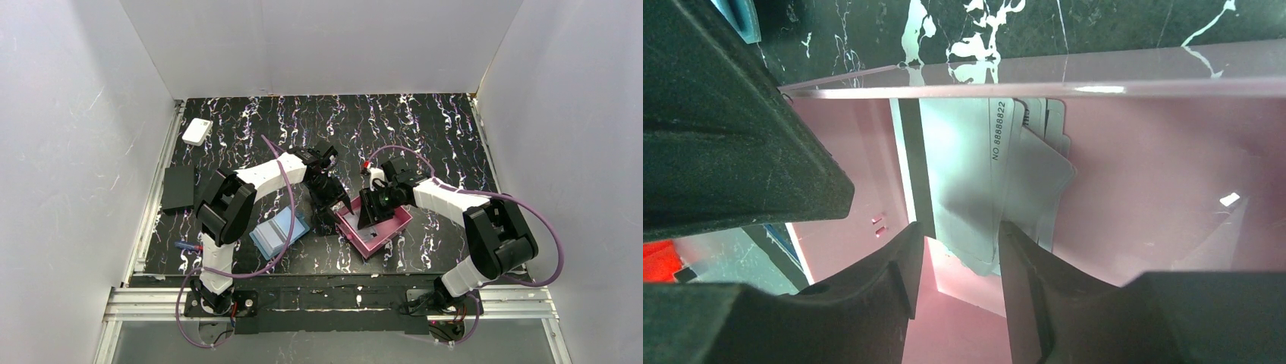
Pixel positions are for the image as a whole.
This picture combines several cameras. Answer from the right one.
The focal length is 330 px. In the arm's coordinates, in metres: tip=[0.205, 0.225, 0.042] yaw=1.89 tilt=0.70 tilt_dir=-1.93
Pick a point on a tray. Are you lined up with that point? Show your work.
Tray: pixel (1136, 189)
Going straight down, the gripper lands at: (964, 210)
Gap right in the image ≈ 0.070 m
Gap up in the image ≈ 0.025 m
Image right, in the arm's axes = (cos(yaw), sin(yaw)) = (cos(1.89), sin(1.89)) = (-0.314, 0.949)
Image up, in the arm's axes = (-sin(yaw), cos(yaw)) = (-0.949, -0.314)
Move = gap right × image right + gap up × image up = 0.070 × (-0.314, 0.949) + 0.025 × (-0.949, -0.314) = (-0.046, 0.059) m
Target = tip + move = (0.205, 0.225) + (-0.046, 0.059) = (0.159, 0.284) m
Distance to move = √((-0.046)² + 0.059²) = 0.075 m
Lined up (within 0.02 m)? 0.075 ≥ 0.02, so no
